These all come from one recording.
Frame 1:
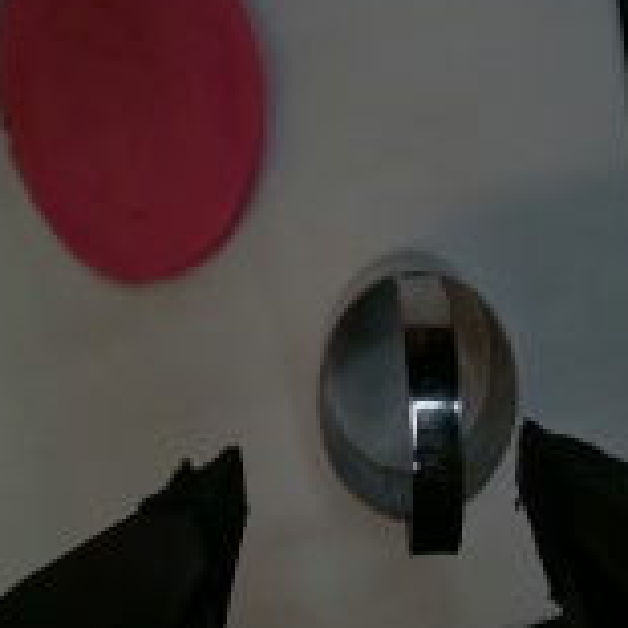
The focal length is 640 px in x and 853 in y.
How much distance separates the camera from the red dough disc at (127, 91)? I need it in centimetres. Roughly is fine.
about 20 cm
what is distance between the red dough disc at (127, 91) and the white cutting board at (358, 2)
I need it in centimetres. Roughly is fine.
about 7 cm
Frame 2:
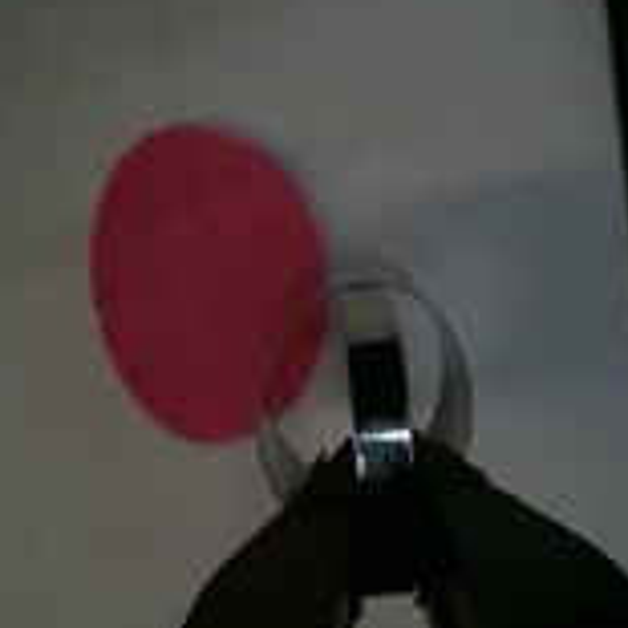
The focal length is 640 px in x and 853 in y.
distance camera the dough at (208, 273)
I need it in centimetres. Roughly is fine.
about 23 cm
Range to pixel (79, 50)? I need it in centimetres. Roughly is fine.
about 22 cm
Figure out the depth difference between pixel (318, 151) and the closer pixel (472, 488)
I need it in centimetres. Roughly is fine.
about 12 cm
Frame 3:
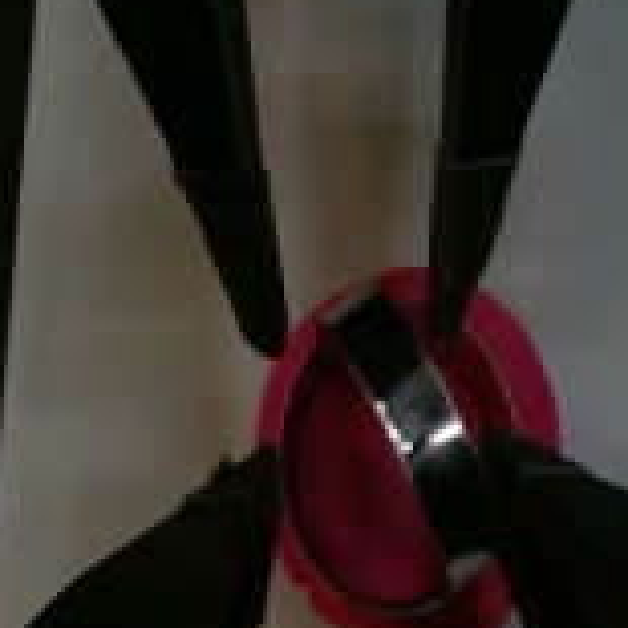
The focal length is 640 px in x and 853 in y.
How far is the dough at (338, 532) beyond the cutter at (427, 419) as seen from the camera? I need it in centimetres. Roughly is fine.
about 3 cm
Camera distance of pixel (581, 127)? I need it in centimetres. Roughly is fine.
about 19 cm
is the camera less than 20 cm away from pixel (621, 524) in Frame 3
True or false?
true
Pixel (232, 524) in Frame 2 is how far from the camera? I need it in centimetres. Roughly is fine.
about 24 cm
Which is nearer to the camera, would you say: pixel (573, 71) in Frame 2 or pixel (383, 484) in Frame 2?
pixel (383, 484) in Frame 2
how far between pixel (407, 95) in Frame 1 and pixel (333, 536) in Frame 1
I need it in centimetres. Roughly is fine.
about 11 cm
